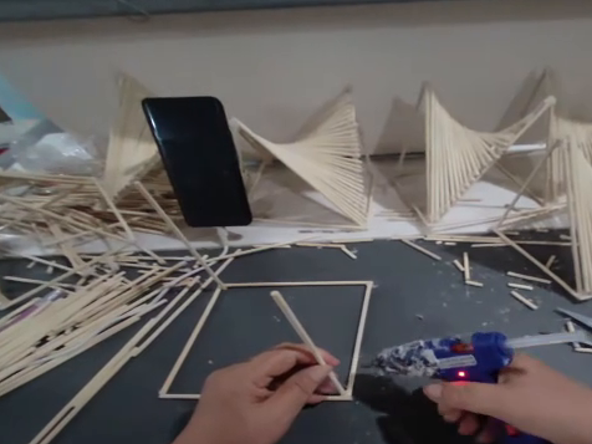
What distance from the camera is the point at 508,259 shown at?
406 millimetres

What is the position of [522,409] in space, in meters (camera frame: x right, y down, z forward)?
(0.125, 0.135, 0.175)

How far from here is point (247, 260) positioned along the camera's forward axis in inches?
18.73

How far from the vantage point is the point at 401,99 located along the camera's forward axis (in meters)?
0.55

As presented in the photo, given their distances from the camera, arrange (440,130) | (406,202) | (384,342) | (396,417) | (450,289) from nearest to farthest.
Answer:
(396,417)
(384,342)
(450,289)
(440,130)
(406,202)

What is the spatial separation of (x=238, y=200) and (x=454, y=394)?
35.4cm

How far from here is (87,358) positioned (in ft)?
1.26

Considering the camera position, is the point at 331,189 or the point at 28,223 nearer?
the point at 331,189

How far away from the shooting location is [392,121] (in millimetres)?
577

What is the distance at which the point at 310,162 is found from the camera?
487mm

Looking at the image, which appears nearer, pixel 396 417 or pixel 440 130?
pixel 396 417

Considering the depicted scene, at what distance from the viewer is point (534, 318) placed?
12.80 inches

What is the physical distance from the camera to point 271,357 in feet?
0.81

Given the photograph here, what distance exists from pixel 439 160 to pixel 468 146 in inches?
1.47

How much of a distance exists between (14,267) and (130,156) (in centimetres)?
22.1

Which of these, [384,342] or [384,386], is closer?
[384,386]

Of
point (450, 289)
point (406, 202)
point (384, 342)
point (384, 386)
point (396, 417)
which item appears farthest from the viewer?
point (406, 202)

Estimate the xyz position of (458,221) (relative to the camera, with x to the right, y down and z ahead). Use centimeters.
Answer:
(19.9, -0.5, 47.3)

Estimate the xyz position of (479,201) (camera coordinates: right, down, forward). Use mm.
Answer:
(239, -40, 509)

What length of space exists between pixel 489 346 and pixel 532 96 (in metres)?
0.45

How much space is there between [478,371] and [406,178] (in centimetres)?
40.9

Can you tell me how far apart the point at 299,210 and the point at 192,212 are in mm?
134

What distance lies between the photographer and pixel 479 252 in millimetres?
424
